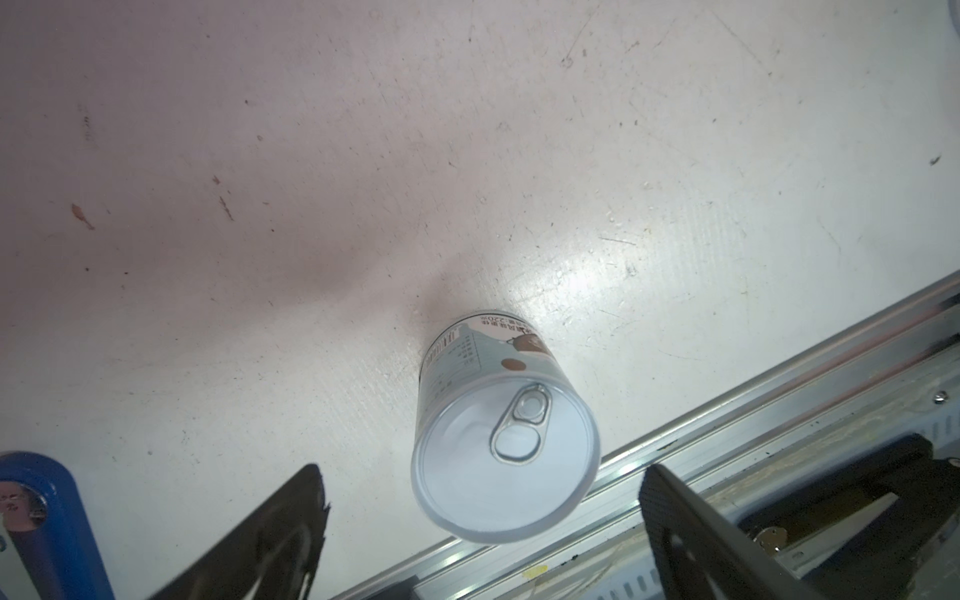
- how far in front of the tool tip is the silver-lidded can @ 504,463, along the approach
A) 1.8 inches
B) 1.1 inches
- B)
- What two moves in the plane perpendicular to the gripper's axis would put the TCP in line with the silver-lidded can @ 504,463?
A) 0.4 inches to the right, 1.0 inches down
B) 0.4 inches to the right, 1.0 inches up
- A)
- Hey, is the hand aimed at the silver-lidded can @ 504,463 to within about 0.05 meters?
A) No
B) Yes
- B)
